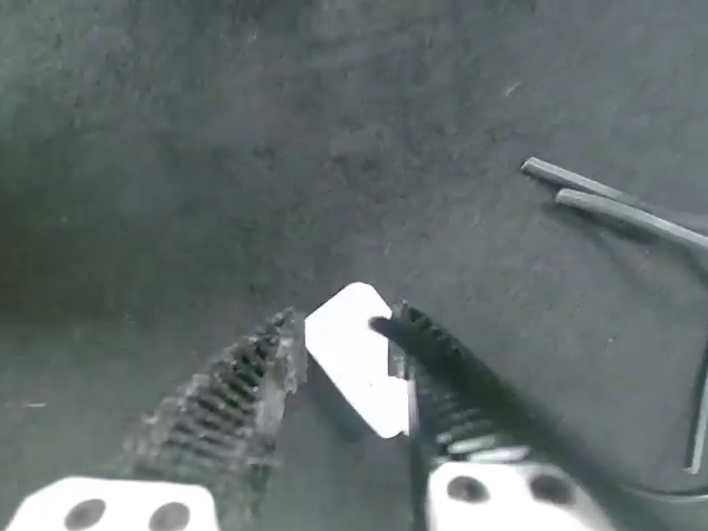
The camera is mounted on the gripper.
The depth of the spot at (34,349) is 17.1 centimeters.
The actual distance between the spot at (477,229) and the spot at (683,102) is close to 11.0 centimeters.
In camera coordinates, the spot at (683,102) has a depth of 22.0 centimeters.
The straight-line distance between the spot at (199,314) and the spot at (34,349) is 5.5 centimeters.
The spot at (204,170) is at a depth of 17.6 centimeters.
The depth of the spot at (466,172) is 20.0 centimeters.
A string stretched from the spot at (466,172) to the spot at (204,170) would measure 10.0 centimeters.
